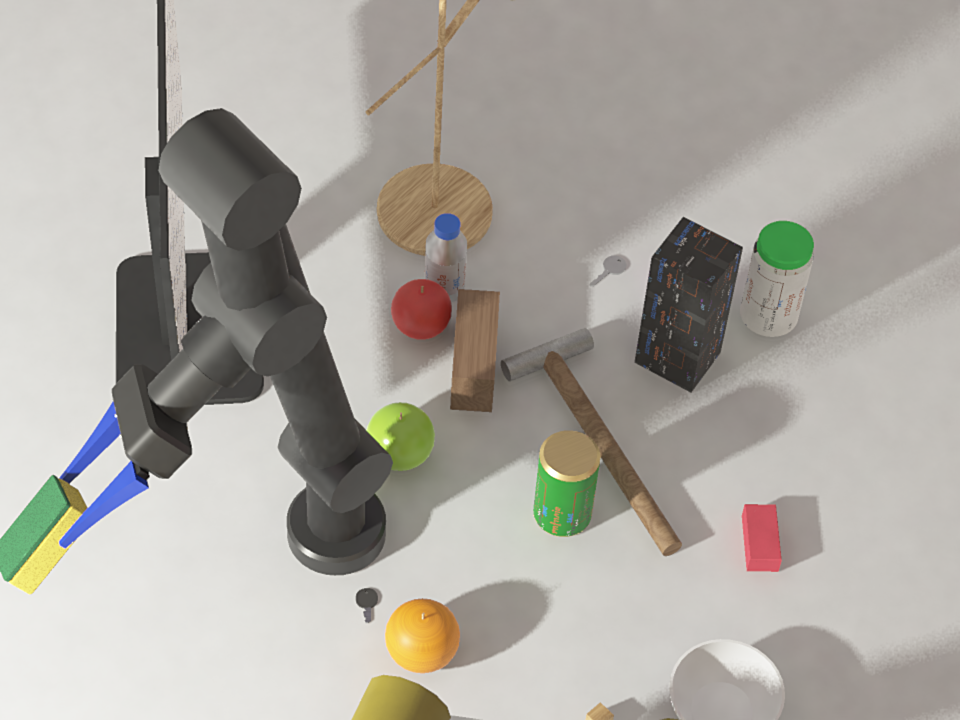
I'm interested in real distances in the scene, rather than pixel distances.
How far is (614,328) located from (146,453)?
836 mm

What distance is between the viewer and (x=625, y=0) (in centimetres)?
305.5

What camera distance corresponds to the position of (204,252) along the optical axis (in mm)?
2764

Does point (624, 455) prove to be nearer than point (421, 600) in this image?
No

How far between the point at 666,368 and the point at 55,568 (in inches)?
28.88

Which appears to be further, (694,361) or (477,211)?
(477,211)

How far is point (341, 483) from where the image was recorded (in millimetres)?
2369

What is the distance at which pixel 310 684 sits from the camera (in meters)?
2.44

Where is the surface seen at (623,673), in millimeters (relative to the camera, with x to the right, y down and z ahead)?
(154, 336, 2462)

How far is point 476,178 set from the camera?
2.85m

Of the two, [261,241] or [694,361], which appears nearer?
[261,241]

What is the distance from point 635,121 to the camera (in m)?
2.93

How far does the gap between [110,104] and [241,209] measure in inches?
41.45

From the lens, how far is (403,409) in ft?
8.42

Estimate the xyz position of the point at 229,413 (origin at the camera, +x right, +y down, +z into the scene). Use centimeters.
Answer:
(-28.8, 6.1, 263.9)

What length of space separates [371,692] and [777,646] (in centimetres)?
62.7

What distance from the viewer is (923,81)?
299.1 centimetres
